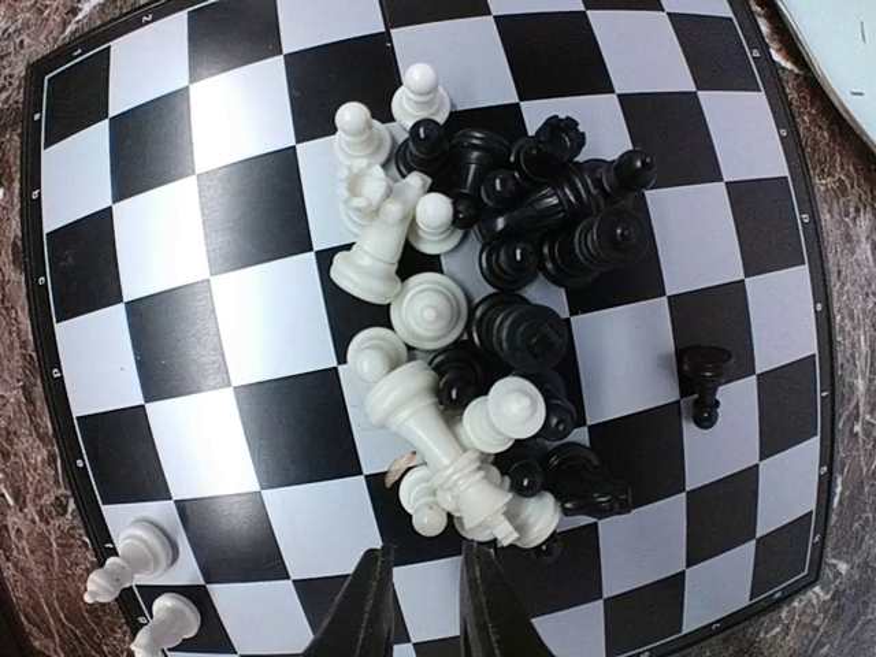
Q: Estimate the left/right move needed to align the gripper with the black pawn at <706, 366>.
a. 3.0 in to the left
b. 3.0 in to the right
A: b. 3.0 in to the right
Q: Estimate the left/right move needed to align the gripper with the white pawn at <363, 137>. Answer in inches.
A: 0.6 in to the left.
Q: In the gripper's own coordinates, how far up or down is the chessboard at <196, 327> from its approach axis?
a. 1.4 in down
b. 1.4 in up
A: b. 1.4 in up
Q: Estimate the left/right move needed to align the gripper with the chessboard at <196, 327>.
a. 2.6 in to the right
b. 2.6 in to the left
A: b. 2.6 in to the left
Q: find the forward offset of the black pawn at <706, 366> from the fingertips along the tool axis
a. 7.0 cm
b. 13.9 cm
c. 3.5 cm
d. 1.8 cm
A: c. 3.5 cm
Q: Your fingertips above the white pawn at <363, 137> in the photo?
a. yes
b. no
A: b. no
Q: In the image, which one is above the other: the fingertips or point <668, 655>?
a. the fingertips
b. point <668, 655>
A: a. the fingertips
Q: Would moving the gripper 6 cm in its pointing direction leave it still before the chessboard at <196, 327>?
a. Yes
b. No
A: b. No
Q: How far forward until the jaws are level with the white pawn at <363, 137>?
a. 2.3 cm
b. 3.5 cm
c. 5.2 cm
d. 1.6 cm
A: c. 5.2 cm
